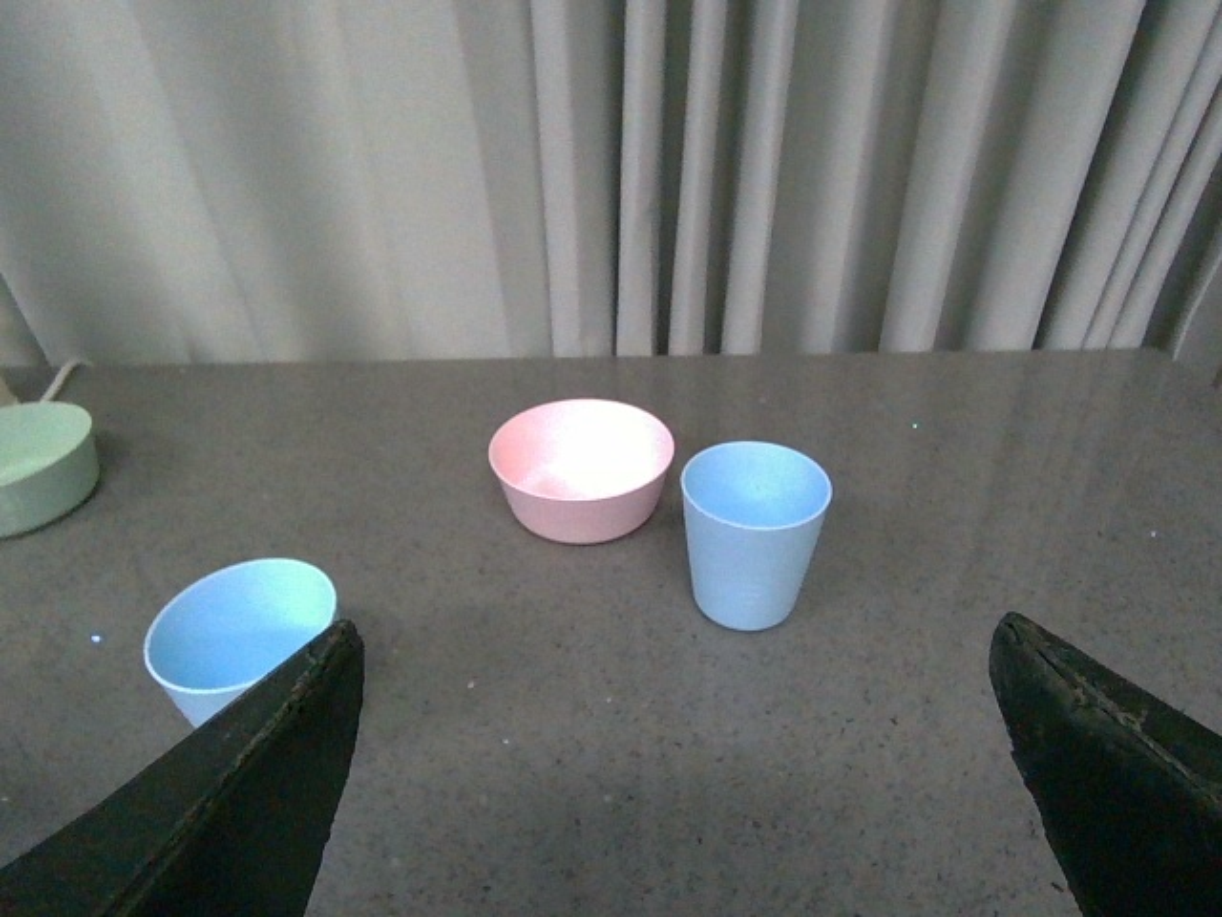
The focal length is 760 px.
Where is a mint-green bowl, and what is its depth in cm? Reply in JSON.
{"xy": [44, 472], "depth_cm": 50.5}
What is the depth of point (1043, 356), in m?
0.73
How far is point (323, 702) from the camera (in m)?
0.09
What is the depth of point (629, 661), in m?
0.41
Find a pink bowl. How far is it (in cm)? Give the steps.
Location: (579, 467)
Opposite edges: (493, 471), (665, 471)
Size in pixels = 665 - 493 = 172 px
Real size ~ 11.4 cm
Distance = focal length * real size / size in pixels = 760 * 11.4 / 172 = 50.4 cm
